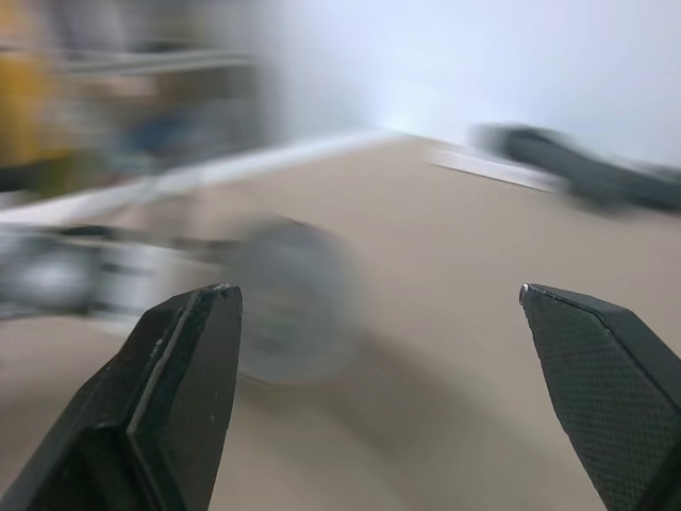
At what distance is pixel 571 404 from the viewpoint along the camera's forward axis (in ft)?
0.27

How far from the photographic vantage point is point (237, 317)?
3.87 inches

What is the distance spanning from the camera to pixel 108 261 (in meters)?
0.24

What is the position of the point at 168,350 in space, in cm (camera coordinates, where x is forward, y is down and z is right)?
(6.4, 1.5, -2.7)

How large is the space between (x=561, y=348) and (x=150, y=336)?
0.258ft

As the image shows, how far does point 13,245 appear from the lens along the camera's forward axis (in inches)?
9.53

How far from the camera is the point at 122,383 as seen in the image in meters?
0.06

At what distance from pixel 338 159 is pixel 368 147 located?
0.246 feet

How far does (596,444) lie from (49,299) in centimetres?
27.4

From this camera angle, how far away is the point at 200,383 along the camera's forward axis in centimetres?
6.9

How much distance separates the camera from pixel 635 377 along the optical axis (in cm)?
6.4

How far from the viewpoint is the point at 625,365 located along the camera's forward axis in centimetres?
6.6

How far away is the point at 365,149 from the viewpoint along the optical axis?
781mm

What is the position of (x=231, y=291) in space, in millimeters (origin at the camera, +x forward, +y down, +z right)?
(93, 8, -25)

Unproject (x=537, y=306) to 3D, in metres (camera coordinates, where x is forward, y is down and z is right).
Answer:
(0.096, 0.011, 0.045)
